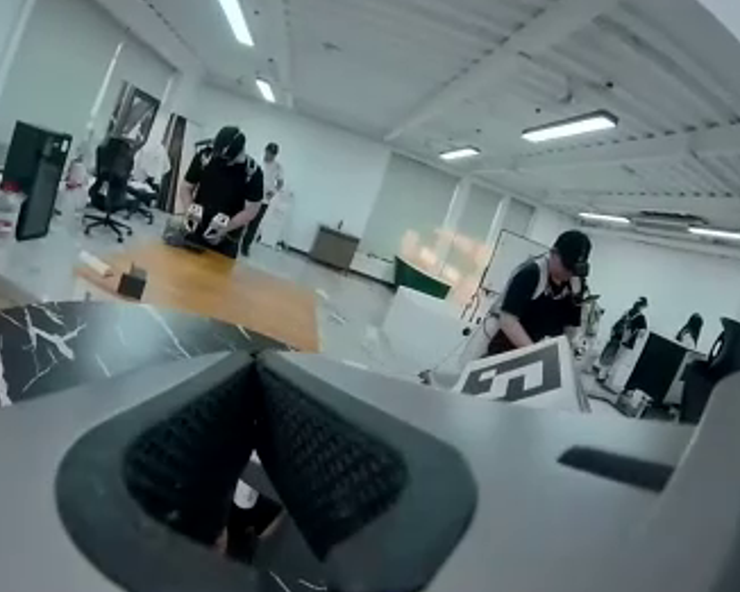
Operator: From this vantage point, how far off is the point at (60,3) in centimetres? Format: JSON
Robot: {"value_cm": 155}
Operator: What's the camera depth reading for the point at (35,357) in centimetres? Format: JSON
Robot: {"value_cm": 32}
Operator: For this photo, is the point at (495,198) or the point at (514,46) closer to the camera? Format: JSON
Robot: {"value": "point at (514,46)"}
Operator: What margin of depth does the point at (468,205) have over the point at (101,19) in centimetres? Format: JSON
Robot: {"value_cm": 393}
